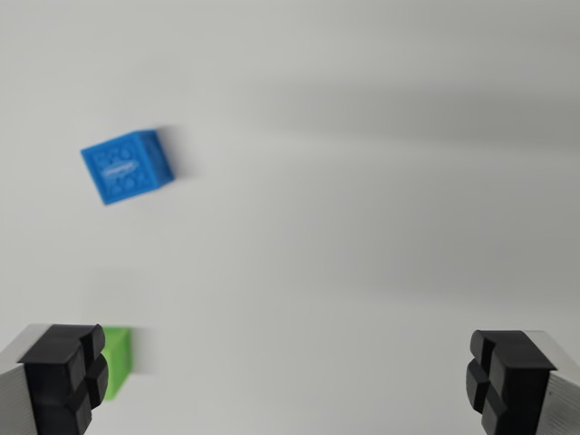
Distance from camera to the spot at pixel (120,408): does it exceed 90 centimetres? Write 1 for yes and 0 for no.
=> 0
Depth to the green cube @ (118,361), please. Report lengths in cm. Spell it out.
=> forty-seven centimetres
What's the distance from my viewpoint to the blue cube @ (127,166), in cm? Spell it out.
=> forty-one centimetres
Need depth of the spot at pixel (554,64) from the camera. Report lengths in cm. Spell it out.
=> forty-three centimetres
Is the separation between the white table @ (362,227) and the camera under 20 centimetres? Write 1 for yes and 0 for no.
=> 0
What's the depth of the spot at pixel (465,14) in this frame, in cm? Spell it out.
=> forty-three centimetres
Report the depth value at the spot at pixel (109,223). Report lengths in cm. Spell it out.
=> forty-seven centimetres
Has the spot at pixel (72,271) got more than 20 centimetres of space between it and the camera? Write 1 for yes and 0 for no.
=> 1
